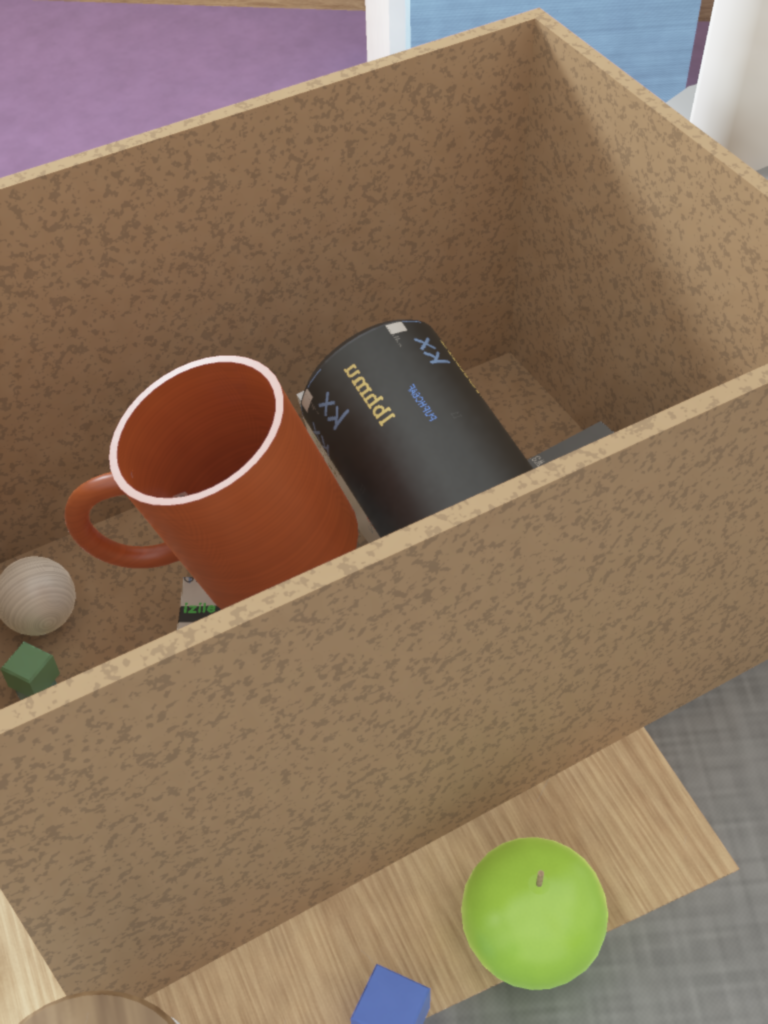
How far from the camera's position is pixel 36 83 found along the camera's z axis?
2609 mm

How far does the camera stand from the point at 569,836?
56.4 centimetres

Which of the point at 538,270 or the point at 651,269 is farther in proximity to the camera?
the point at 538,270

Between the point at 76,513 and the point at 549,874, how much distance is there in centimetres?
23.9

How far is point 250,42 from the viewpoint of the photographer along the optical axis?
2699 mm

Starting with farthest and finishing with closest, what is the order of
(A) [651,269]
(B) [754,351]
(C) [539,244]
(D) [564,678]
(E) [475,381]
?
(E) [475,381] → (C) [539,244] → (A) [651,269] → (B) [754,351] → (D) [564,678]

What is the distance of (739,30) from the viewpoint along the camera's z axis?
54.1 centimetres

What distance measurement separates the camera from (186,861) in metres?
0.46

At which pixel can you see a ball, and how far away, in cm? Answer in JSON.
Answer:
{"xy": [35, 596], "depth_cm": 61.0}

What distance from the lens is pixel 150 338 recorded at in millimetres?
616

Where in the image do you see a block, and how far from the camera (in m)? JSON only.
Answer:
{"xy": [30, 670], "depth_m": 0.599}

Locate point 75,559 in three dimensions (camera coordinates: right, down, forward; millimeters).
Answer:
(-166, 26, 669)

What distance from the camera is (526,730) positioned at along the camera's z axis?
0.53 metres

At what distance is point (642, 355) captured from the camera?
0.64m

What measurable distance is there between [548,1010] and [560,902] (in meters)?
0.06

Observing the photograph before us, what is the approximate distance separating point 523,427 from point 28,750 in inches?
16.70

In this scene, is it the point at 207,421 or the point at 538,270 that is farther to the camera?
the point at 538,270

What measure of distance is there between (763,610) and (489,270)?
0.25m

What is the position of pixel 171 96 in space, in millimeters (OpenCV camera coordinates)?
(-438, -856, 2566)
